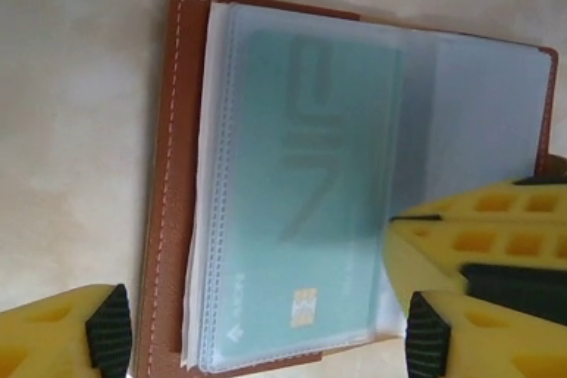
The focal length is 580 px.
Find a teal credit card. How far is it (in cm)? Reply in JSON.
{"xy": [309, 115], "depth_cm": 15.8}
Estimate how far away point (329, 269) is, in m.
0.167
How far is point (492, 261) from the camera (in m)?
0.128
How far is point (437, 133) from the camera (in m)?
0.182
